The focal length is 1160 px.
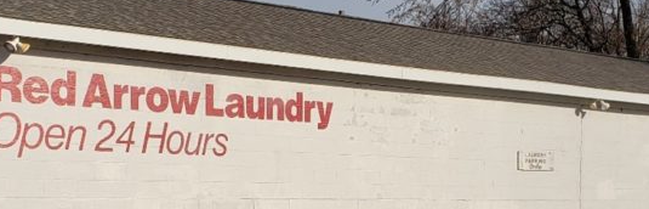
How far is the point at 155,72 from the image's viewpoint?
12.6 meters

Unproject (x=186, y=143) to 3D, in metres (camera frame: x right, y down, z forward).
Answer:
(-1.51, 0.43, 12.78)

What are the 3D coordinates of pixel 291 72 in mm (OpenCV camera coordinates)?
(-384, -378, 13702)

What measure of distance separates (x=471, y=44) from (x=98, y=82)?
8709 mm

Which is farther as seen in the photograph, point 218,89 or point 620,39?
point 620,39

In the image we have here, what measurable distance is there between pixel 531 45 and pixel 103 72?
11.3 metres

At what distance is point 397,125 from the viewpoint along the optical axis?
14.9 meters

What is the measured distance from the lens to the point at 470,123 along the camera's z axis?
51.8 ft

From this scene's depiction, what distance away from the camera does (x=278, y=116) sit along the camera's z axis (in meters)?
13.6

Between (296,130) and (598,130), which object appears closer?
(296,130)

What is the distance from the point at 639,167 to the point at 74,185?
9.78 m

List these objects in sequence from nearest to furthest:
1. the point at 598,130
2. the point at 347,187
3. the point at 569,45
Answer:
the point at 347,187, the point at 598,130, the point at 569,45

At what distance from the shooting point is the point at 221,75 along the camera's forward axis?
1310 cm

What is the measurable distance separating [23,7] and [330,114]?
4050 mm

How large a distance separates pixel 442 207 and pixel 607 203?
352 centimetres

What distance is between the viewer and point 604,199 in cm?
1760

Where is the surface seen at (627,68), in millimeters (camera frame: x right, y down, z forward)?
(5618, -664, 21438)

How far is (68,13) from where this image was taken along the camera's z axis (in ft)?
40.0

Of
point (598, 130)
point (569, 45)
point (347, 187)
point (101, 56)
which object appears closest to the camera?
point (101, 56)

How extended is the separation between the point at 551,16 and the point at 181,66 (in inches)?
983

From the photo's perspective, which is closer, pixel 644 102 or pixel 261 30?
pixel 261 30

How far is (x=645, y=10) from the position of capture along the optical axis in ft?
138

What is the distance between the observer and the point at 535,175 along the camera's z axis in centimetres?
1660
